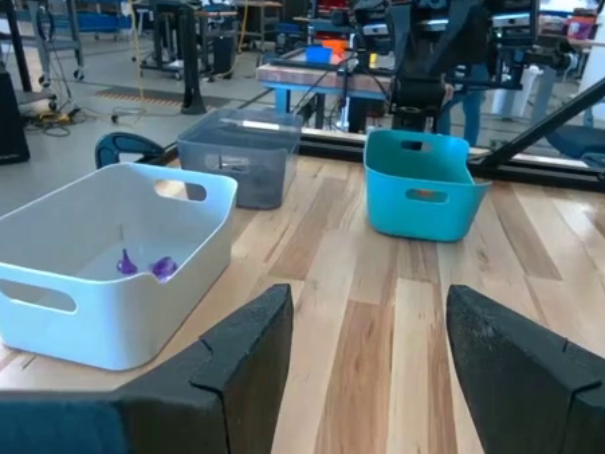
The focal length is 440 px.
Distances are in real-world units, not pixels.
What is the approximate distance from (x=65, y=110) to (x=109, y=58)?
1.87 meters

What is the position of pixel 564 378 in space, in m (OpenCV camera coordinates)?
(0.038, 0.022, 0.060)

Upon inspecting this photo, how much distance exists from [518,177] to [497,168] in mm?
38

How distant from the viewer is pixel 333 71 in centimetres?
177.6

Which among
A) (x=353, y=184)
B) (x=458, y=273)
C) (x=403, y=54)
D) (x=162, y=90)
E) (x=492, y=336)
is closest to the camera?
(x=492, y=336)

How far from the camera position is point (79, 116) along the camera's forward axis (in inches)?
166.04

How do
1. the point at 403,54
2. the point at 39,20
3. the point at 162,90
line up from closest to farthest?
the point at 403,54 → the point at 39,20 → the point at 162,90

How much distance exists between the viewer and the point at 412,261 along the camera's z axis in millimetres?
468

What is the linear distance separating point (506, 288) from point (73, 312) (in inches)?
15.04

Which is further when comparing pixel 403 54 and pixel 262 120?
pixel 262 120

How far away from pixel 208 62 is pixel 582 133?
12.744ft

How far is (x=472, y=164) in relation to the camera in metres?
0.72

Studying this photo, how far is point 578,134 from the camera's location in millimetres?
2402

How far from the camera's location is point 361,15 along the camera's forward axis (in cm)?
46.2

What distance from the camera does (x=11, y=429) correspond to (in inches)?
1.44

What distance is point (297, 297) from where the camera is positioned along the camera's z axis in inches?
15.87

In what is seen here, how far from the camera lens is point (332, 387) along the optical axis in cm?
30.9

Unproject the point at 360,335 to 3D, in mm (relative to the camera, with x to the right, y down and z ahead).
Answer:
(49, 90, 360)

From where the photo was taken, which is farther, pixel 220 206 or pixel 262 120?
pixel 262 120

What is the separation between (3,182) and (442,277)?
318.0 cm

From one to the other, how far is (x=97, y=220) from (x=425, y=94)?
1.630 ft

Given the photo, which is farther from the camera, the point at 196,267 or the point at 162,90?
the point at 162,90

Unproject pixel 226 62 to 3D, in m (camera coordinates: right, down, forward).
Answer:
(-0.849, -1.848, 4.972)
